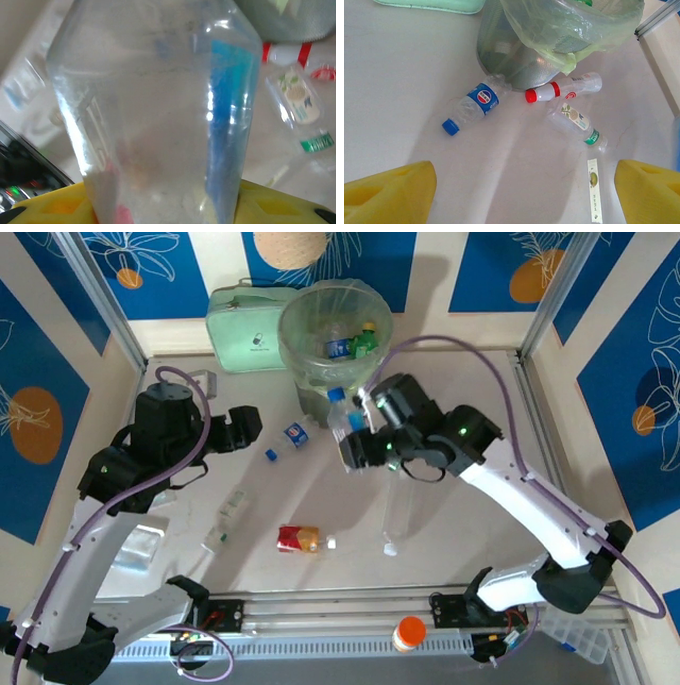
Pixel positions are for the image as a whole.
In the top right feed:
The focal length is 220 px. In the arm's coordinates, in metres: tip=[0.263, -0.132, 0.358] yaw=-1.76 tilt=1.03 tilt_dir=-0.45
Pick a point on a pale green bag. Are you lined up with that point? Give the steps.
Pale green bag: pixel (565, 19)
Where the gripper would land if lowered straight down: (446, 205)
Offset right in the picture ≈ 0.090 m
Offset up in the picture ≈ 0.206 m
Picture right, in the arm's axes = (cos(yaw), sin(yaw)) = (cos(-1.76), sin(-1.76)) = (-0.188, -0.982)
Picture up, in the arm's axes = (-sin(yaw), cos(yaw)) = (0.982, -0.188)
Move = offset right · picture right + offset up · picture up = 0.090 · (-0.188, -0.982) + 0.206 · (0.982, -0.188) = (0.185, -0.127) m
New position = tip + move = (0.263, -0.132) + (0.185, -0.127) = (0.448, -0.259) m
Length of the move = √(0.185² + (-0.127)²) = 0.224 m
Lined up (within 0.02 m)? 0.224 ≥ 0.02, so no
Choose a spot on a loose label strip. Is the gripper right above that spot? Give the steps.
Loose label strip: pixel (594, 187)
Where the gripper would land if lowered straight down: (446, 205)
Offset right in the picture ≈ 0.295 m
Offset up in the picture ≈ 0.037 m
Picture right, in the arm's axes = (cos(yaw), sin(yaw)) = (cos(-1.76), sin(-1.76)) = (-0.188, -0.982)
Picture up, in the arm's axes = (-sin(yaw), cos(yaw)) = (0.982, -0.188)
Move = offset right · picture right + offset up · picture up = 0.295 · (-0.188, -0.982) + 0.037 · (0.982, -0.188) = (-0.019, -0.297) m
New position = tip + move = (0.263, -0.132) + (-0.019, -0.297) = (0.244, -0.429) m
Length of the move = √((-0.019)² + (-0.297)²) = 0.298 m
Lined up (within 0.02 m)? 0.298 ≥ 0.02, so no
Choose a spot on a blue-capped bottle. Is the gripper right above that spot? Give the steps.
Blue-capped bottle: pixel (474, 105)
Where the gripper would land if lowered straight down: (446, 205)
Offset right in the picture ≈ 0.019 m
Offset up in the picture ≈ 0.168 m
Picture right, in the arm's axes = (cos(yaw), sin(yaw)) = (cos(-1.76), sin(-1.76)) = (-0.188, -0.982)
Picture up, in the arm's axes = (-sin(yaw), cos(yaw)) = (0.982, -0.188)
Move = offset right · picture right + offset up · picture up = 0.019 · (-0.188, -0.982) + 0.168 · (0.982, -0.188) = (0.161, -0.050) m
New position = tip + move = (0.263, -0.132) + (0.161, -0.050) = (0.424, -0.182) m
Length of the move = √(0.161² + (-0.050)²) = 0.169 m
Lined up (within 0.02 m)? 0.169 ≥ 0.02, so no
